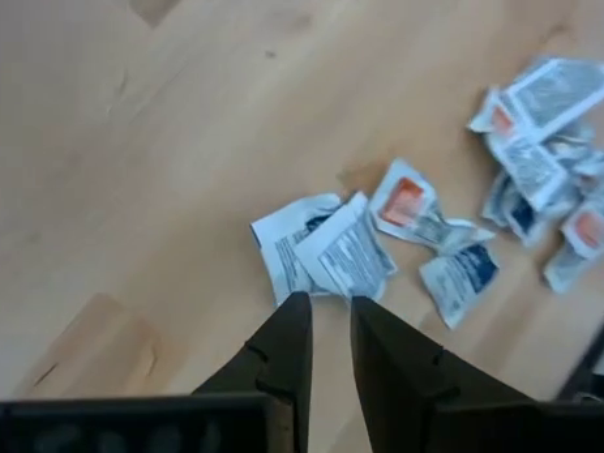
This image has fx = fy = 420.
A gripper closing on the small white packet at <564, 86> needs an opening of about 3.4 cm.
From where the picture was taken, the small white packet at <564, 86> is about 21.5 cm away.
